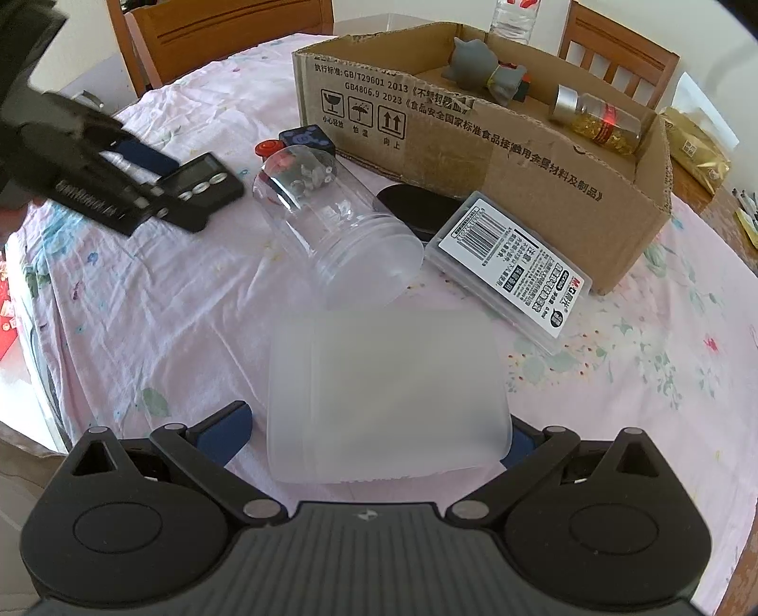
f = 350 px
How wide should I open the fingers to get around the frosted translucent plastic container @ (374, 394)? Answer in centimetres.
about 8.0 centimetres
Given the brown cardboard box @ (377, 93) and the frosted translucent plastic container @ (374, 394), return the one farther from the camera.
the brown cardboard box
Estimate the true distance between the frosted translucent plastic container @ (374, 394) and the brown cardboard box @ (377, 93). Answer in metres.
about 0.171 metres
